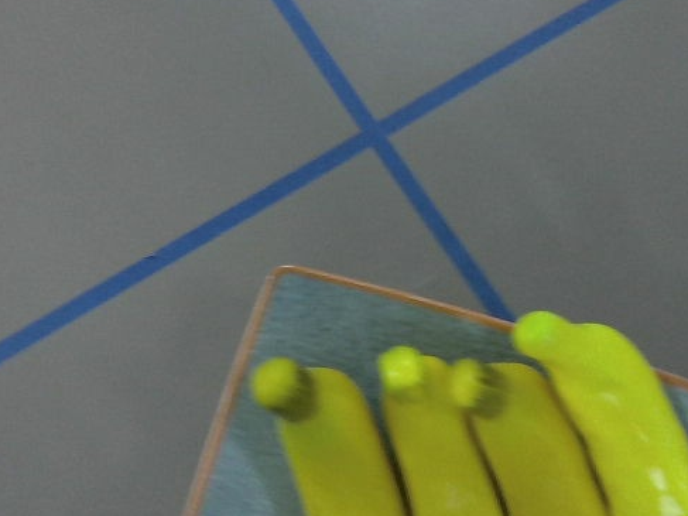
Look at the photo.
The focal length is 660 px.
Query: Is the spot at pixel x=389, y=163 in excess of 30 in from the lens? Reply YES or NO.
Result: NO
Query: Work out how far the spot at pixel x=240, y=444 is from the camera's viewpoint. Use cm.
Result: 26.3 cm
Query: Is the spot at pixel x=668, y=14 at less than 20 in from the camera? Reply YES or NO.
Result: YES
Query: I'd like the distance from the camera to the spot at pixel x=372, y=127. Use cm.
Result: 35.2 cm
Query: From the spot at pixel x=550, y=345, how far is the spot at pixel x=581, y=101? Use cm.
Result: 19.0 cm
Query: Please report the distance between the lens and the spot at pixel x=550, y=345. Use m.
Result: 0.211 m
